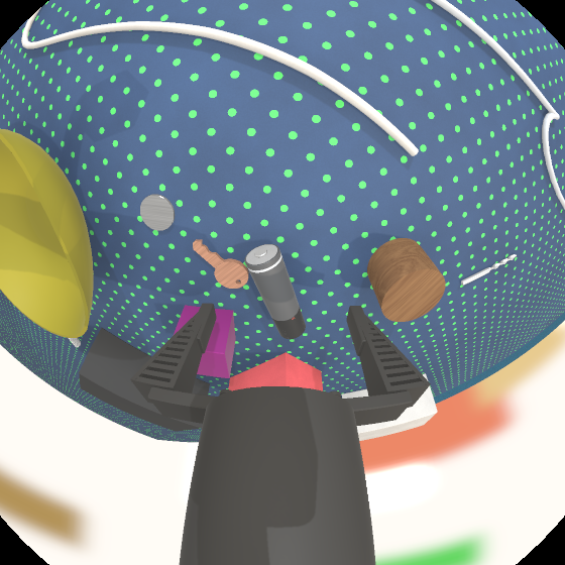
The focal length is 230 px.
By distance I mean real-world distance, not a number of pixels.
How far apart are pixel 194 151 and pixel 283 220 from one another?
0.062 m

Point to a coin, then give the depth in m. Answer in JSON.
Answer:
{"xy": [157, 212], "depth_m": 0.118}

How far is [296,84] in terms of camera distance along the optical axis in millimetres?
77

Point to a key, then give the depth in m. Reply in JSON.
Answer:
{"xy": [223, 266], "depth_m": 0.143}

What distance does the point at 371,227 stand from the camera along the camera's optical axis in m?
0.127

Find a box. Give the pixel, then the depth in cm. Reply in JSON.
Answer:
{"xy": [114, 377], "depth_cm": 18.3}

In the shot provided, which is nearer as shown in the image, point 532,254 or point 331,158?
point 331,158

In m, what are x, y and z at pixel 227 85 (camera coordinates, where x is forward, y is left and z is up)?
(0.076, 0.026, 0.092)

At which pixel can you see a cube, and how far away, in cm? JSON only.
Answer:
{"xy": [216, 344], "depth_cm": 14.8}

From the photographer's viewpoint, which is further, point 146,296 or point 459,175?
point 146,296

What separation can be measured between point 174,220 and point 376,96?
0.131m

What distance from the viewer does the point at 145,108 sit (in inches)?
3.09

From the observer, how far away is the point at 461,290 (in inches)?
6.30

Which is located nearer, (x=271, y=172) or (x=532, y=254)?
(x=271, y=172)

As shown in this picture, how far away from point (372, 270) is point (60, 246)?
0.247 metres

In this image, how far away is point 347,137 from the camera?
3.69 inches

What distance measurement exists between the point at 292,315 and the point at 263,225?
61mm

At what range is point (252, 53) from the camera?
0.216 ft

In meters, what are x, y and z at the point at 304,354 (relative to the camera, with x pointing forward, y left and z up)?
(0.217, -0.021, -0.071)

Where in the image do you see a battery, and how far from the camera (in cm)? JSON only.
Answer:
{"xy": [275, 290], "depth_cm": 13.2}

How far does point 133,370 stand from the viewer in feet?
0.675

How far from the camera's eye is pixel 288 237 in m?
0.133

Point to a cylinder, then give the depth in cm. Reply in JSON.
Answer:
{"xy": [405, 279], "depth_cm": 11.1}
